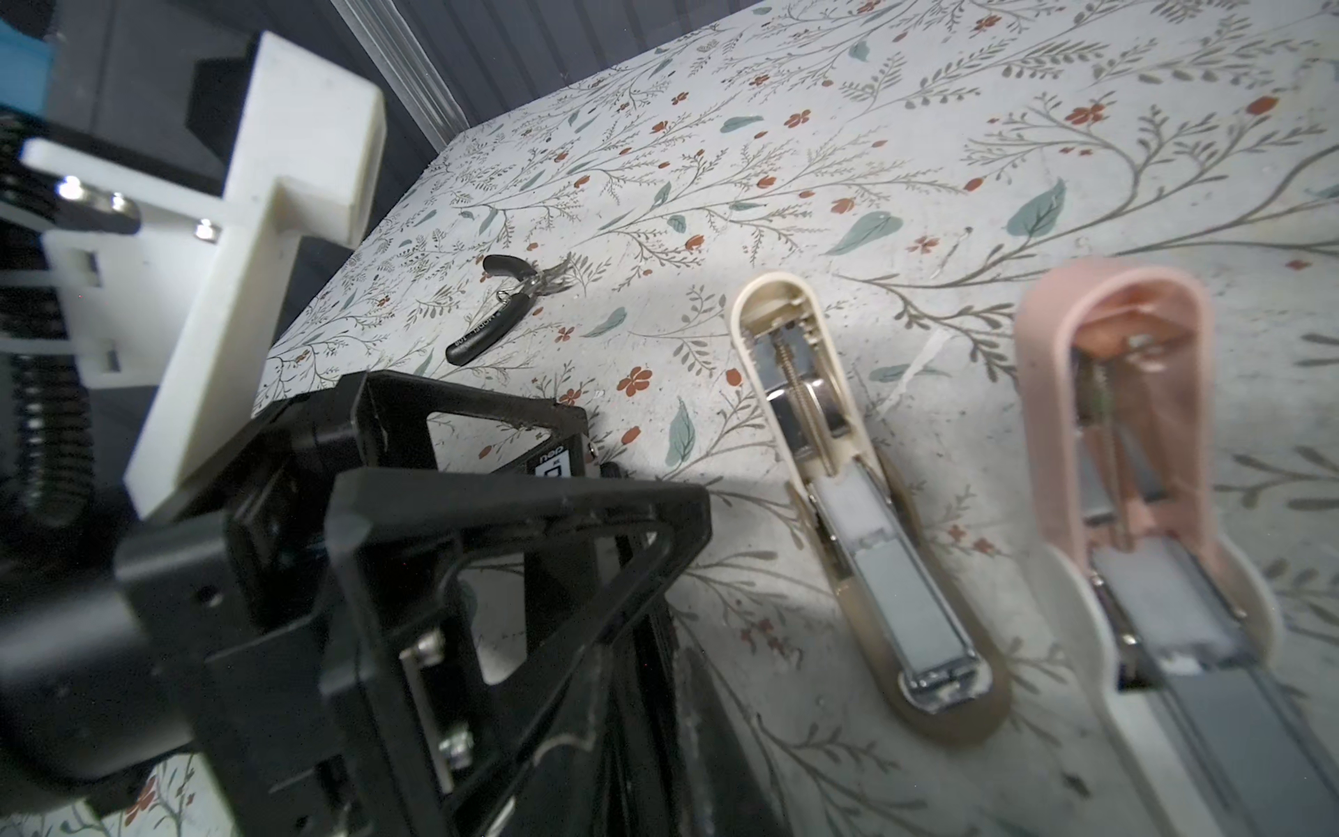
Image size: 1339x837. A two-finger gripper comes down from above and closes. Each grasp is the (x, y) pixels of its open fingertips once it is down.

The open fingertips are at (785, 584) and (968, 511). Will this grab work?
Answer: No

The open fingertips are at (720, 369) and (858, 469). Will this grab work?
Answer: Yes

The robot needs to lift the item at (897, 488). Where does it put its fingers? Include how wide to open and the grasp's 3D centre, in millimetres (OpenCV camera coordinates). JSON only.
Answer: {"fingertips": [[755, 453], [854, 340]], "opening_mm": 41, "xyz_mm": [43, -3, 125]}

